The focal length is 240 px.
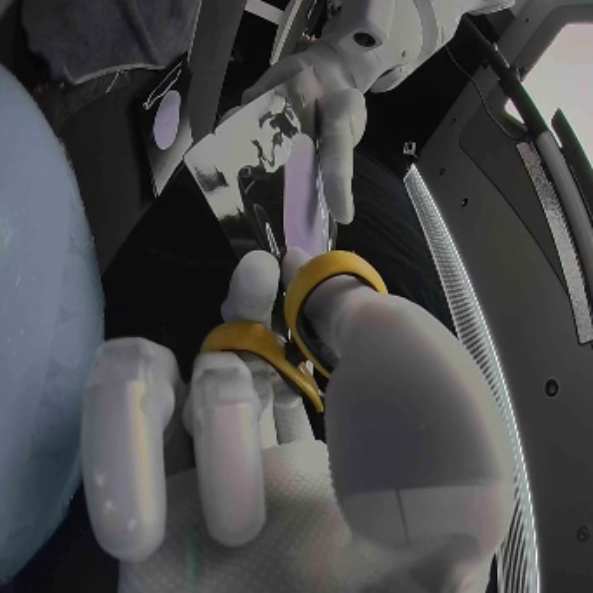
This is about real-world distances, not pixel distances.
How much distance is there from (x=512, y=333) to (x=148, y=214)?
6.219ft

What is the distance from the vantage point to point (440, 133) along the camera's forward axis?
2150mm

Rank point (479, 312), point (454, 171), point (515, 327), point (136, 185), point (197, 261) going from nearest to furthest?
1. point (136, 185)
2. point (197, 261)
3. point (515, 327)
4. point (479, 312)
5. point (454, 171)

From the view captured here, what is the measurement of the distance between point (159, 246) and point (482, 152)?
237.2 cm

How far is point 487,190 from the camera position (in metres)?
1.421

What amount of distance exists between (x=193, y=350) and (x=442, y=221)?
214.9 centimetres

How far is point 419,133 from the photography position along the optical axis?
2304 mm

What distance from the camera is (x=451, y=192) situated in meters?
1.840

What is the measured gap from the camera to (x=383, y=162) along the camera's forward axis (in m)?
2.563

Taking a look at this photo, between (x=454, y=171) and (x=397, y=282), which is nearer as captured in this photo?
(x=397, y=282)

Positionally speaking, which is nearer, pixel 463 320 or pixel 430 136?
pixel 463 320

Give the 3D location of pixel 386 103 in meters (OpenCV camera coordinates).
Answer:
(0.947, -1.745, 2.185)

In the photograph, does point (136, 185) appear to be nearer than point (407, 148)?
Yes

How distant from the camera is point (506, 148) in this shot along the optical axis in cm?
125.8

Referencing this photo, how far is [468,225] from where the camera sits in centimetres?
157.0

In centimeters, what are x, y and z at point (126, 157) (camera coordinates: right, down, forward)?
(-25.3, -16.9, 28.0)

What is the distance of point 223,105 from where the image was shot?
4.835 ft

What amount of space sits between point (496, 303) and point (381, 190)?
1.273 m

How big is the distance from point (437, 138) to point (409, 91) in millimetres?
535

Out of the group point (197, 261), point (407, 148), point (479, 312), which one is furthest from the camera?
point (407, 148)

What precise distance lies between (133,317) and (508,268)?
76.34 inches

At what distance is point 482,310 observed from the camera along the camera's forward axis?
4.220 feet

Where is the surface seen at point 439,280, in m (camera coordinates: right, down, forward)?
(1.192, -0.129, 1.749)
